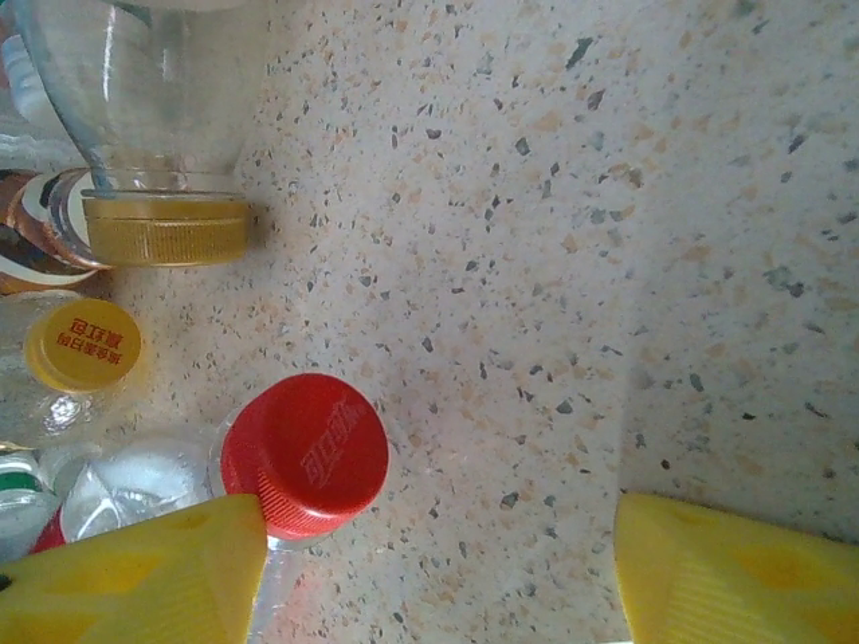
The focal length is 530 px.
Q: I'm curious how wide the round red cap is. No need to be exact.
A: The width of the round red cap is 28 millimeters.
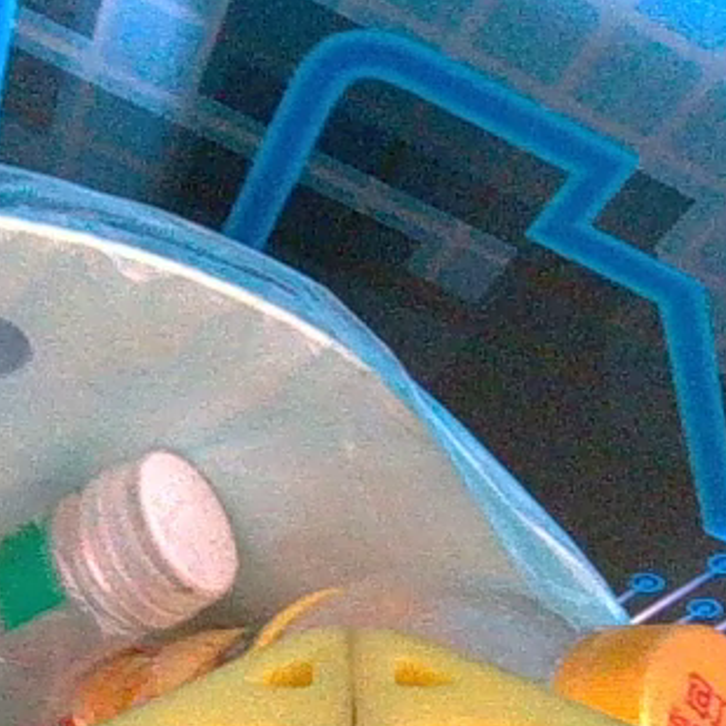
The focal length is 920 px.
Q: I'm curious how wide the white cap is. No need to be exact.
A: The width of the white cap is 41 millimeters.
